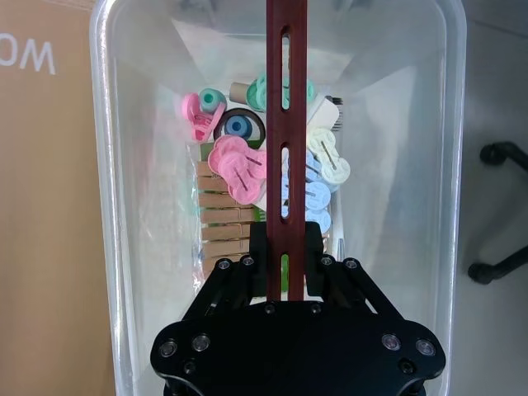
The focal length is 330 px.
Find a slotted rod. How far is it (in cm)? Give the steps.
Location: (285, 124)
Edge pixels: (266, 150), (305, 150)
Size in the image = 305 − 266 = 39 px
Actual size ≈ 1.9 cm
Depth = focal length × actual size / size in the image = 330 × 1.9 / 39 = 16.1 cm
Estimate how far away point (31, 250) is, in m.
0.437
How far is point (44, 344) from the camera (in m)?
0.458
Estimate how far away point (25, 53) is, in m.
0.396
